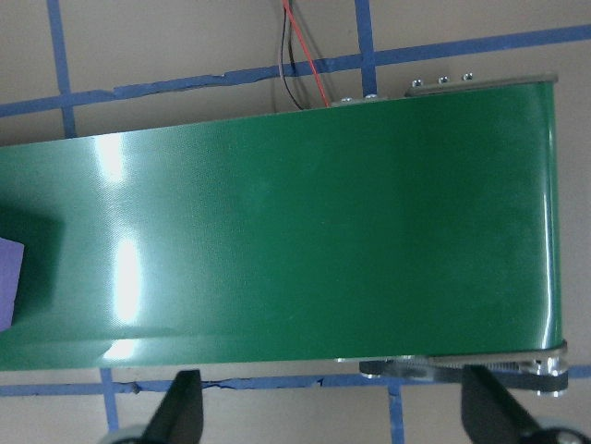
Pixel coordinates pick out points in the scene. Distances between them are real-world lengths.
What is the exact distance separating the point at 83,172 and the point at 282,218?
0.428 ft

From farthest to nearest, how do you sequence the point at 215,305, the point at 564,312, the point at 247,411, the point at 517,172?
1. the point at 247,411
2. the point at 564,312
3. the point at 215,305
4. the point at 517,172

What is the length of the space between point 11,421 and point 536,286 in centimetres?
44.4

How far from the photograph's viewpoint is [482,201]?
0.800ft

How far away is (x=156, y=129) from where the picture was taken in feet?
0.855

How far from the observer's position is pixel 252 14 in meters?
0.313

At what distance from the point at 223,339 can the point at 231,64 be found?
0.197 metres

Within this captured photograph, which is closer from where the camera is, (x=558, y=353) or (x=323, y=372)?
(x=558, y=353)

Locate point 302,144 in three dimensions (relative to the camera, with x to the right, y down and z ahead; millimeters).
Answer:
(2, -45, 250)

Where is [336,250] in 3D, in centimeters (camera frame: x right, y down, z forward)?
(2.2, 1.7, 25.6)

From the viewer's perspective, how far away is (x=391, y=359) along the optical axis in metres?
0.259

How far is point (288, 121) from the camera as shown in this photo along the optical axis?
0.249 metres

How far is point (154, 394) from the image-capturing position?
36.2 centimetres

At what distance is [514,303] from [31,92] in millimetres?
383

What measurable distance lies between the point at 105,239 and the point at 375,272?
0.172 meters

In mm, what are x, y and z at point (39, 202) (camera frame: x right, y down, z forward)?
(-169, -12, 277)

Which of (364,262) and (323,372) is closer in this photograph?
(364,262)

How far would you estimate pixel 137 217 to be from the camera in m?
0.270

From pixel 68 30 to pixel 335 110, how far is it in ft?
0.769

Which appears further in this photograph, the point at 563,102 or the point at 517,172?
the point at 563,102

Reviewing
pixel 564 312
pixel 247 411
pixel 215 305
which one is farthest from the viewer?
pixel 247 411

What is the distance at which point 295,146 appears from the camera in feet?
0.823

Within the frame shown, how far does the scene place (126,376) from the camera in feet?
1.188
